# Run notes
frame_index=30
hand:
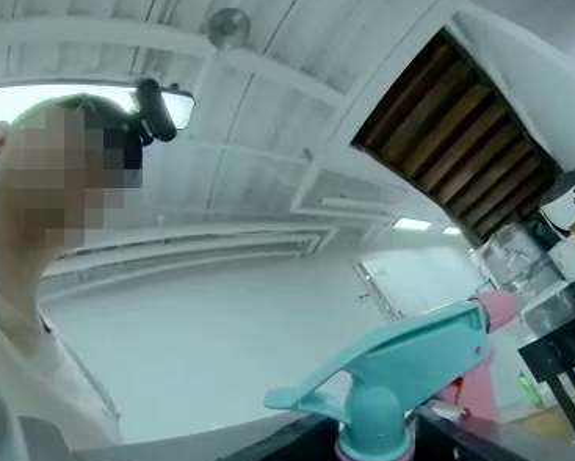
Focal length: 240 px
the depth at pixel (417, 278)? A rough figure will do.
11 ft
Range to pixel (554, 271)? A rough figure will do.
4 ft
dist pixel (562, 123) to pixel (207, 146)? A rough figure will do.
9 ft
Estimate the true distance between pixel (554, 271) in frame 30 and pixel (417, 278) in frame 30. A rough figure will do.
8 ft
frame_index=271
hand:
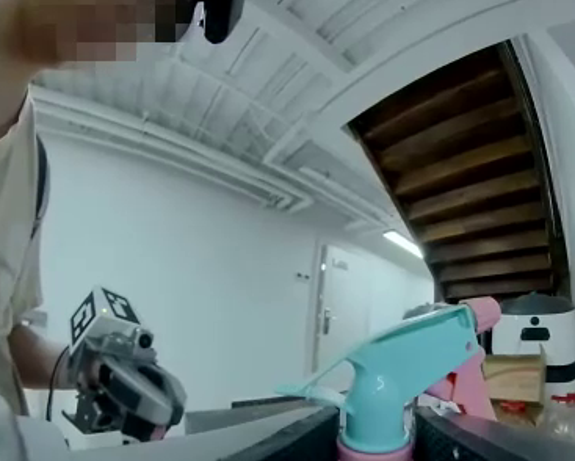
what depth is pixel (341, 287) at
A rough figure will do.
10 ft
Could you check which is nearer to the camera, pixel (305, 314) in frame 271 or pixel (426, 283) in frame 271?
pixel (305, 314) in frame 271
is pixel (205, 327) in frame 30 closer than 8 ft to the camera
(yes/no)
yes
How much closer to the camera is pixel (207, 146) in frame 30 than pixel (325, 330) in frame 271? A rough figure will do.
4 ft
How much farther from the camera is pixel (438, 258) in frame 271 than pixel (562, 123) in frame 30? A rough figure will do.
3 ft
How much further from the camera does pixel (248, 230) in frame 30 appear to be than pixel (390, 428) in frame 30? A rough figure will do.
7 ft
